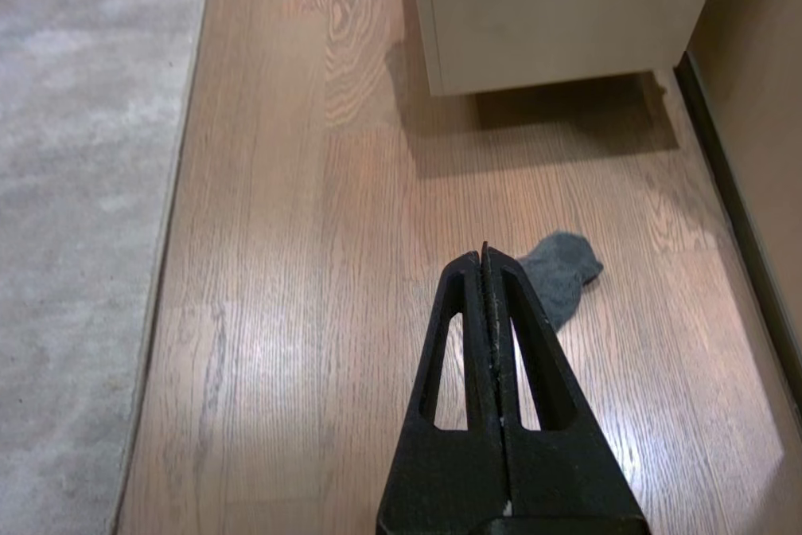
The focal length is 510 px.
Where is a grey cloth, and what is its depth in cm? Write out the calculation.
Location: (563, 265)
Edges: (544, 239), (579, 299)
Apparent span = sqrt((579 - 544)**2 + (299 - 239)**2) = 69 px
Actual span ~ 10.0 cm
Distance from the camera = focal length * actual span / apparent span = 510 * 10.0 / 69 = 73.9 cm
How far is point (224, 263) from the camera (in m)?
0.830
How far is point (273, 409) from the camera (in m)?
0.725
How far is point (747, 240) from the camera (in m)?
0.745
